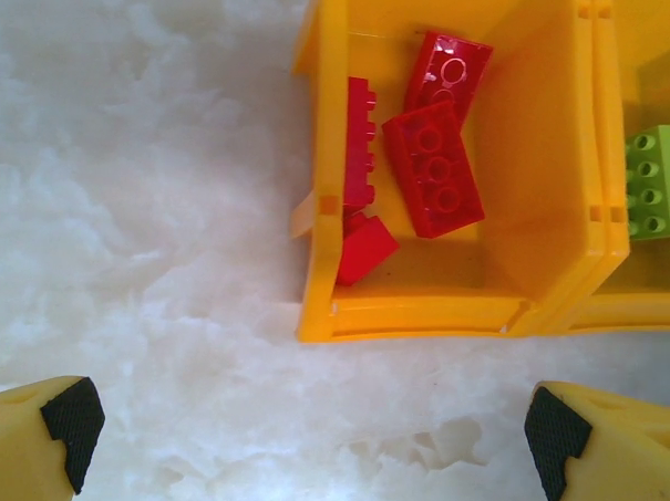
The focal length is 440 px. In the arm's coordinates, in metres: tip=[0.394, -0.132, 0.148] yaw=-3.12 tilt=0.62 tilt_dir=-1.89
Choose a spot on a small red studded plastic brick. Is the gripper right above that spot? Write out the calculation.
Small red studded plastic brick: at (358, 195)
Spot straight below the gripper: (250, 339)
Offset right in the image ≈ 0.045 m
Offset up in the image ≈ 0.070 m
Image right, in the arm's axes = (cos(yaw), sin(yaw)) = (cos(-3.12), sin(-3.12)) = (-1.000, -0.022)
Image up, in the arm's axes = (-sin(yaw), cos(yaw)) = (0.022, -1.000)
Move = offset right · image right + offset up · image up = 0.045 · (-1.000, -0.022) + 0.070 · (0.022, -1.000) = (-0.043, -0.071) m
New position = tip + move = (0.394, -0.132) + (-0.043, -0.071) = (0.351, -0.203) m
Length of the move = √((-0.043)² + (-0.071)²) = 0.083 m
Lined up (within 0.02 m)? 0.083 ≥ 0.02, so no
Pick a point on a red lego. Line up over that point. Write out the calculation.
Red lego: at (424, 149)
Spot straight below the gripper: (250, 339)
Offset right in the image ≈ 0.082 m
Offset up in the image ≈ 0.097 m
Image right, in the arm's axes = (cos(yaw), sin(yaw)) = (cos(-3.12), sin(-3.12)) = (-1.000, -0.022)
Image up, in the arm's axes = (-sin(yaw), cos(yaw)) = (0.022, -1.000)
Move = offset right · image right + offset up · image up = 0.082 · (-1.000, -0.022) + 0.097 · (0.022, -1.000) = (-0.080, -0.099) m
New position = tip + move = (0.394, -0.132) + (-0.080, -0.099) = (0.314, -0.231) m
Length of the move = √((-0.080)² + (-0.099)²) = 0.127 m
Lined up to begin with (within 0.02 m)? 0.127 ≥ 0.02, so no
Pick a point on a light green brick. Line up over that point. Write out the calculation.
Light green brick: at (646, 147)
Spot straight below the gripper: (250, 339)
Offset right in the image ≈ 0.218 m
Offset up in the image ≈ 0.108 m
Image right, in the arm's axes = (cos(yaw), sin(yaw)) = (cos(-3.12), sin(-3.12)) = (-1.000, -0.022)
Image up, in the arm's axes = (-sin(yaw), cos(yaw)) = (0.022, -1.000)
Move = offset right · image right + offset up · image up = 0.218 · (-1.000, -0.022) + 0.108 · (0.022, -1.000) = (-0.216, -0.113) m
New position = tip + move = (0.394, -0.132) + (-0.216, -0.113) = (0.178, -0.245) m
Length of the move = √((-0.216)² + (-0.113)²) = 0.244 m
Lined up to begin with (within 0.02 m)? 0.244 ≥ 0.02, so no
